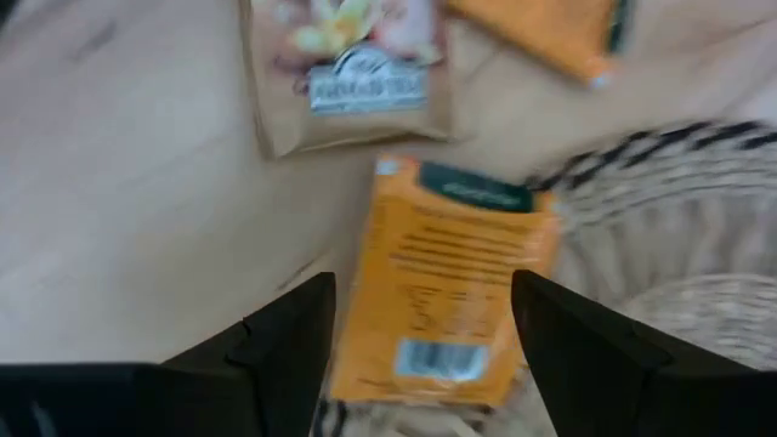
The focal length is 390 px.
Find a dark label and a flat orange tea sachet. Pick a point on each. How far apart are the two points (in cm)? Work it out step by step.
Dark label: at (346, 66), depth ≈ 11.0 cm
Flat orange tea sachet: at (448, 285), depth ≈ 11.9 cm
Gap across the image ≈ 7.0 cm
Depth gap = 11.9 - 11.0 = 0.9 cm
Total distance = √(gap across the image² + depth gap²) = √(7.0² + 0.9²) = 7.1 cm
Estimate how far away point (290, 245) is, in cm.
11.5
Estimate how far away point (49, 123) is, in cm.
9.5
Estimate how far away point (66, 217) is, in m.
0.099
